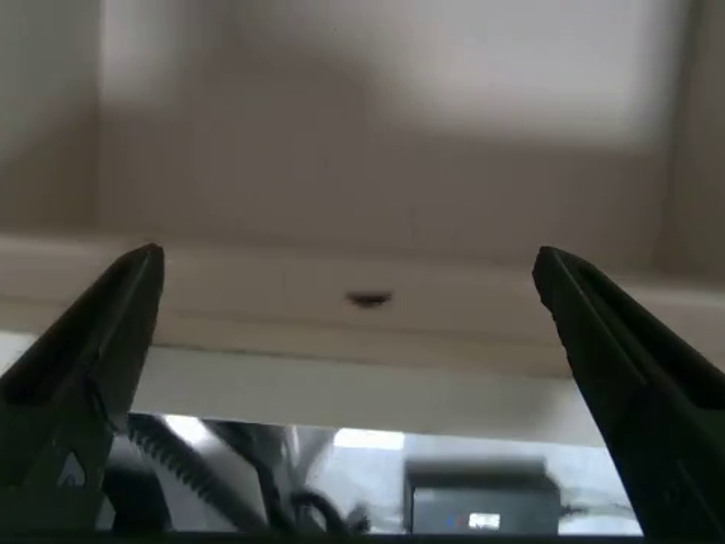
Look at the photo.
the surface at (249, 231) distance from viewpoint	27.2 cm
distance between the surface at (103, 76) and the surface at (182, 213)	8.8 cm
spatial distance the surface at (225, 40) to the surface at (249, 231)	11.0 cm
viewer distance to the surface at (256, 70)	27.0 cm
